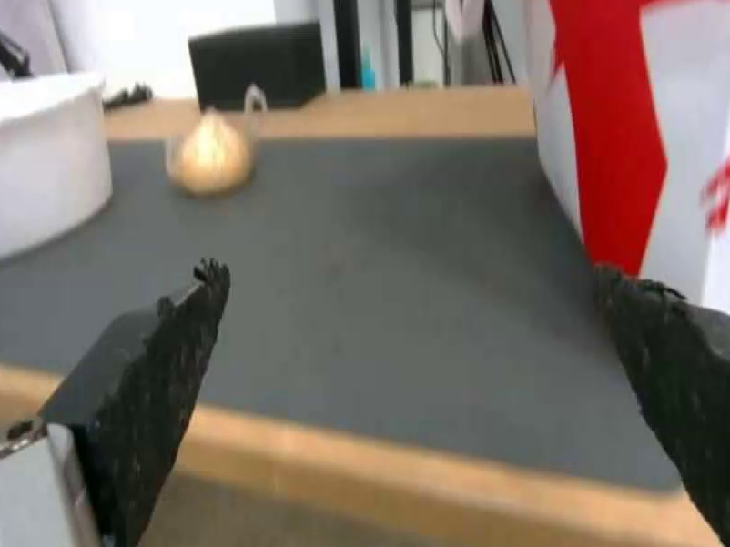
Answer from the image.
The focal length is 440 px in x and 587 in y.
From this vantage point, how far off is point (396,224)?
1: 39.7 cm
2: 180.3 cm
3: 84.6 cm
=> 1: 39.7 cm
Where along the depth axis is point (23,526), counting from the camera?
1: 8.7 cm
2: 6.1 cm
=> 2: 6.1 cm
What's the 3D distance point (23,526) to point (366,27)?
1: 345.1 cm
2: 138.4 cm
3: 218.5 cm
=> 2: 138.4 cm
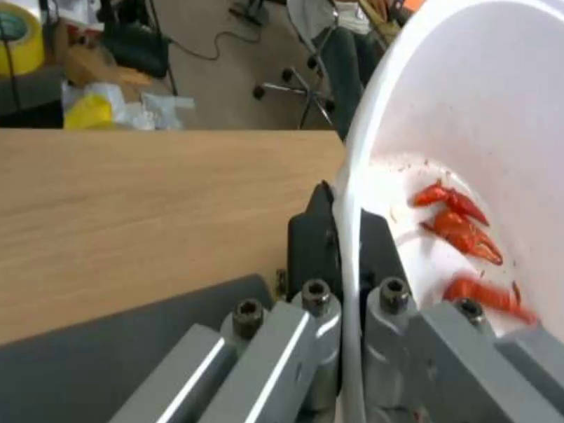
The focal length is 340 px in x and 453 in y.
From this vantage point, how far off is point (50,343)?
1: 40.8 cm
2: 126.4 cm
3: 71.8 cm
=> 1: 40.8 cm
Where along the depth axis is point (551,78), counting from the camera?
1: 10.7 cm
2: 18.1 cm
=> 2: 18.1 cm
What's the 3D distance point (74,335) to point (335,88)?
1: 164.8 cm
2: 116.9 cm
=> 1: 164.8 cm
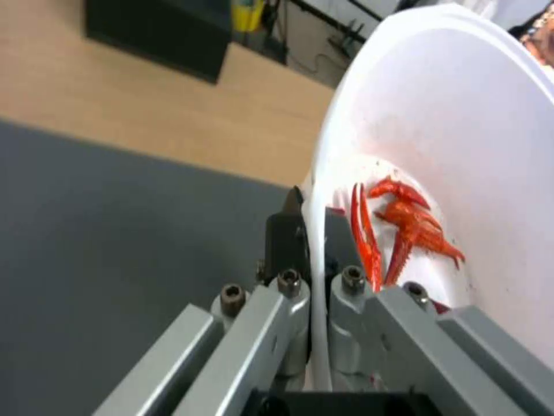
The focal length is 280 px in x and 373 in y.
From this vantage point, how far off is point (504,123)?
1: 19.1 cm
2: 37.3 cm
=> 1: 19.1 cm
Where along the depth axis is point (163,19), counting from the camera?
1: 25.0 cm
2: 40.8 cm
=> 2: 40.8 cm
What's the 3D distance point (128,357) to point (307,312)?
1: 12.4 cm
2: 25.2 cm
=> 2: 25.2 cm
